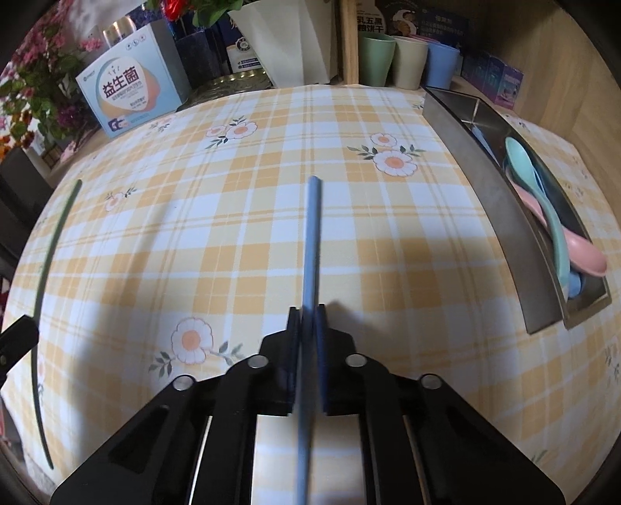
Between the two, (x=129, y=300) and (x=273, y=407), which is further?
(x=129, y=300)

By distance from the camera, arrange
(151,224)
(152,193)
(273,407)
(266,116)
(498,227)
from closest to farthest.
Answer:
1. (273,407)
2. (498,227)
3. (151,224)
4. (152,193)
5. (266,116)

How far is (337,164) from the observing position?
0.192 meters

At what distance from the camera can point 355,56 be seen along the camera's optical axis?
9.98 inches

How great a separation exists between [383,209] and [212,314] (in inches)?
5.29

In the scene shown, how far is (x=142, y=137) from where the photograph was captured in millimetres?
298

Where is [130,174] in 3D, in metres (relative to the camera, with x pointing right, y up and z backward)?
(-0.230, 0.110, -0.238)

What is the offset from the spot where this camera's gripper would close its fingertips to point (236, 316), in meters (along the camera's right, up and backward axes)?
(-0.042, 0.003, -0.005)

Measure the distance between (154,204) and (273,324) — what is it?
0.562 ft

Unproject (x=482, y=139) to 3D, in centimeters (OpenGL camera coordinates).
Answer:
(19.3, 13.0, -18.6)

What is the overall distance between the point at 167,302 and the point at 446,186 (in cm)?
23.3

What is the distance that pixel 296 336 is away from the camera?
0.317 ft

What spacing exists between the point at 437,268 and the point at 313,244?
0.082 m

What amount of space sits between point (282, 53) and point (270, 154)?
23.0cm

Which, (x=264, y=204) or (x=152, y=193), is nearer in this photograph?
(x=264, y=204)

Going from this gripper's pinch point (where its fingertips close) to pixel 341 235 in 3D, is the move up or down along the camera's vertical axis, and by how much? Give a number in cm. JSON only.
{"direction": "up", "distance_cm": 5.1}

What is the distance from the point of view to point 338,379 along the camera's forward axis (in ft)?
0.238

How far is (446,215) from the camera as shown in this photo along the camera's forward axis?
15.5 cm

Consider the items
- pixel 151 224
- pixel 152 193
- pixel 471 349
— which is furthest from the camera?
pixel 152 193

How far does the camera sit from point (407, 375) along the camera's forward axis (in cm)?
10.7

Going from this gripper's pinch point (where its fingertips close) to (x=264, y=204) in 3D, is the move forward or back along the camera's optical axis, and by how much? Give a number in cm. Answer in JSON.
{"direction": "forward", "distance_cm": 4.6}

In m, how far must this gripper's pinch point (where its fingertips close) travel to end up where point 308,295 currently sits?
0.017

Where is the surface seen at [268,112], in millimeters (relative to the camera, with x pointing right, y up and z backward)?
(-47, 182, -259)

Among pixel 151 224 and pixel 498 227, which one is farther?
pixel 151 224

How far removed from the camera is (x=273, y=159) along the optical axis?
0.670 ft

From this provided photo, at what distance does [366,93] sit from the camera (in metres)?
0.271

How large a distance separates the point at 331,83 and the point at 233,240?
362 mm
